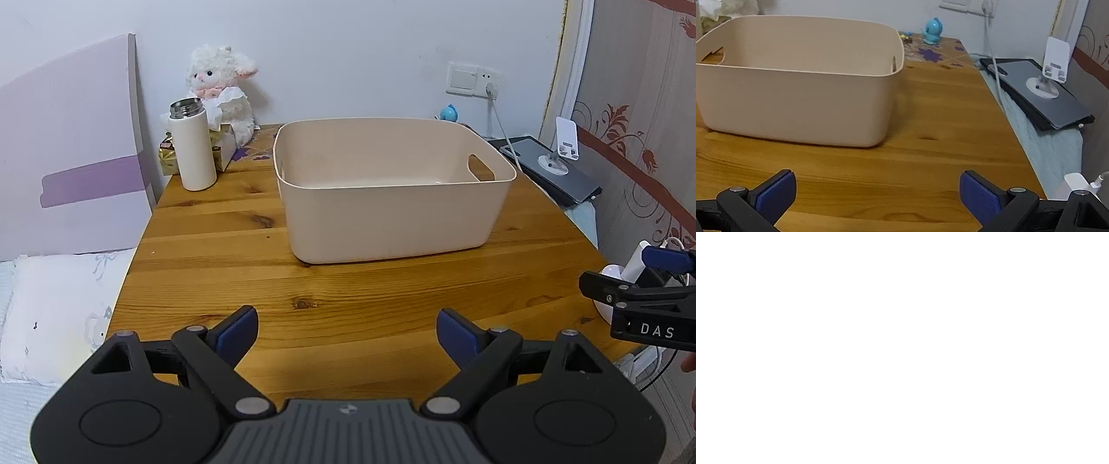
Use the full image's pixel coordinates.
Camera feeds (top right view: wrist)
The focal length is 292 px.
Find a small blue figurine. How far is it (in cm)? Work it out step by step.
Pixel: (932, 32)
Opposite edges: (927, 44), (936, 17)
Apparent size = sqrt((936 - 927)^2 + (44 - 17)^2) = 28 px
Real size ≈ 7.5 cm
Depth = focal length * real size / apparent size = 292 * 7.5 / 28 = 78.2 cm
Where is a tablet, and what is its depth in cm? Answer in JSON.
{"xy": [1060, 109], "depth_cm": 62.7}
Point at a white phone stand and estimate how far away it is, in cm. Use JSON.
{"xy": [1053, 67], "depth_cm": 61.5}
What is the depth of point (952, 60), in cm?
68.3
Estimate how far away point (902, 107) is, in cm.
48.2
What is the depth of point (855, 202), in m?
0.311
